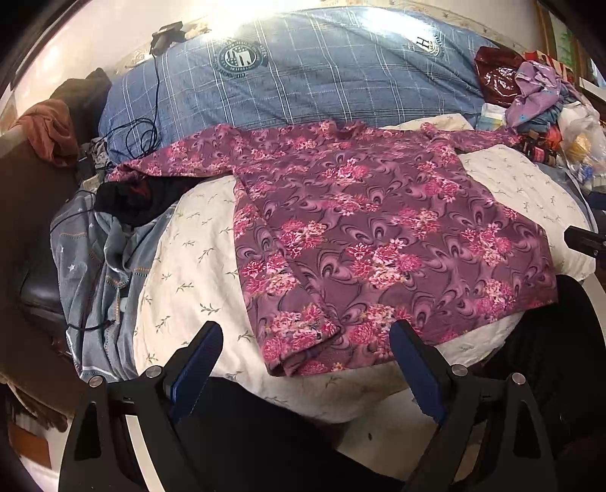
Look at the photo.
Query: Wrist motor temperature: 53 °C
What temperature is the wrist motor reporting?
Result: 53 °C
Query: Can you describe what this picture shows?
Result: A garment is spread out on pale bedding in a cluttered room, with a large blue bundle behind it and dark gripper jaws in the foreground.
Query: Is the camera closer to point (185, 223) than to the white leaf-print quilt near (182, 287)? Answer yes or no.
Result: no
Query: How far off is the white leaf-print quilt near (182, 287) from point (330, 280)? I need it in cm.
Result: 21.1 cm
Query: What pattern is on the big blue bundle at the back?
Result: It has a checked pattern of thin, pale lines.
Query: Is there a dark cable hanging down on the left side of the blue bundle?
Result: Yes, there is.
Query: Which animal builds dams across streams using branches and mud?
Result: The beaver
